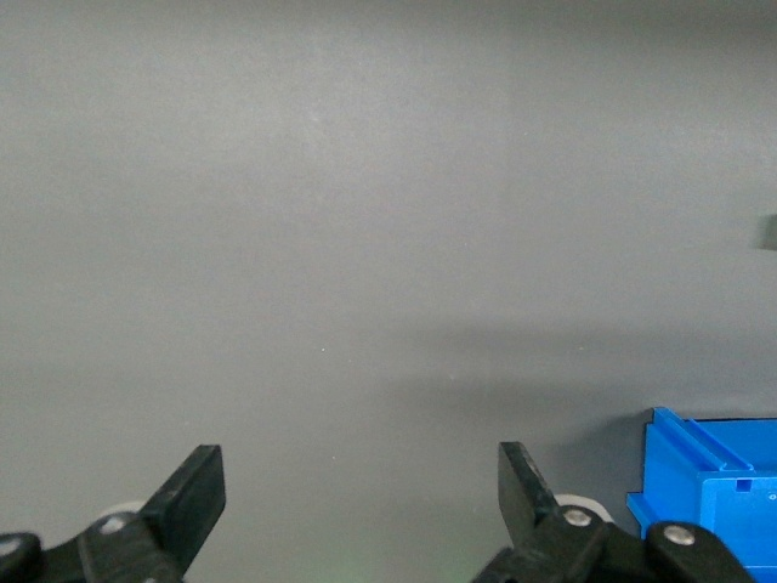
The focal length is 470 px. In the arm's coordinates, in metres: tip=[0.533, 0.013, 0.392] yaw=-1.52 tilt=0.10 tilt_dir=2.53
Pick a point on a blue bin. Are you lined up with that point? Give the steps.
Blue bin: pixel (710, 470)
Where the gripper would land: (403, 294)
Gap right in the picture ≈ 0.296 m
Gap up in the picture ≈ -0.152 m
Picture right, in the arm's axes = (cos(yaw), sin(yaw)) = (cos(-1.52), sin(-1.52)) = (0.051, -0.999)
Picture up, in the arm's axes = (-sin(yaw), cos(yaw)) = (0.999, 0.051)
Move = gap right × picture right + gap up × picture up = 0.296 × (0.051, -0.999) + (-0.152) × (0.999, 0.051) = (-0.137, -0.303) m
Target = tip + move = (0.533, 0.013) + (-0.137, -0.303) = (0.396, -0.290) m
Distance to move = √((-0.137)² + (-0.303)²) = 0.333 m
Lined up (within 0.02 m)? 0.333 ≥ 0.02, so no
